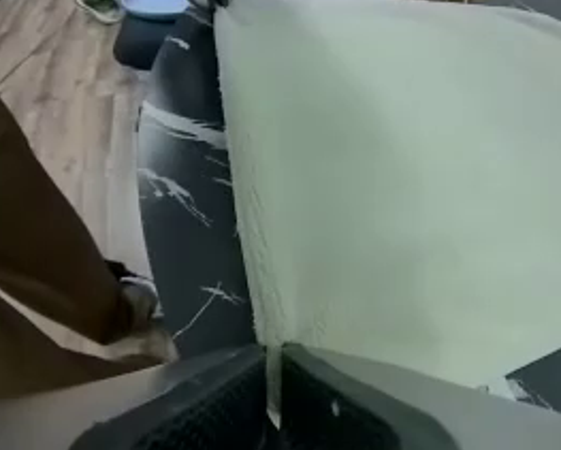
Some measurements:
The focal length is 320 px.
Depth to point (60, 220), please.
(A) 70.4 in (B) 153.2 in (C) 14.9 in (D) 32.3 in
(C) 14.9 in
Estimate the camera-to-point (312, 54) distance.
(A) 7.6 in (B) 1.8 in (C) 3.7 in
(A) 7.6 in
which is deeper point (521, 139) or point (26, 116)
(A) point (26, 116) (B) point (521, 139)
(A) point (26, 116)
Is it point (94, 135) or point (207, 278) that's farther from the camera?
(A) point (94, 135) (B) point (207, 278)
(A) point (94, 135)
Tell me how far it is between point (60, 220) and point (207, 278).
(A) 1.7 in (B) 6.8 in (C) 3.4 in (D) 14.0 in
(D) 14.0 in
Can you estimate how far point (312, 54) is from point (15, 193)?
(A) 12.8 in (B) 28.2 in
(A) 12.8 in
